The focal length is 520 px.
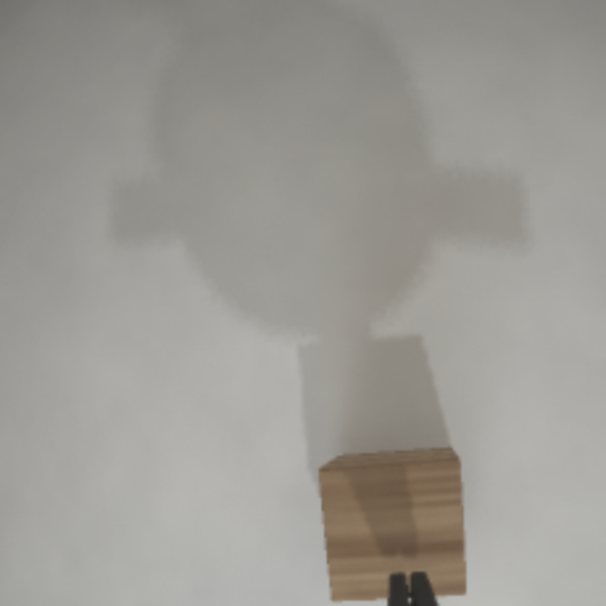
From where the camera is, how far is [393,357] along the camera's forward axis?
204 mm

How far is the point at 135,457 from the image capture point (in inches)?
8.70

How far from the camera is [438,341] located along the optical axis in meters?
0.201

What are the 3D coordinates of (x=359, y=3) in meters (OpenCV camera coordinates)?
(0.023, -0.157, 0.242)

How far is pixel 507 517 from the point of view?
0.181 meters

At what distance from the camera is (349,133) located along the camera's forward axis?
0.227m

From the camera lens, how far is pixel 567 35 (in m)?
0.216

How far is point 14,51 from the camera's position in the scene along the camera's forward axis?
29.7cm

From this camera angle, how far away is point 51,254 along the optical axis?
0.827 ft

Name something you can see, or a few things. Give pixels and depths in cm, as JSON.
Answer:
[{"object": "block", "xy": [393, 523], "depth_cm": 14.9}]

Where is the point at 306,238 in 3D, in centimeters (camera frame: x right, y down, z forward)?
(0.1, -2.7, 22.1)
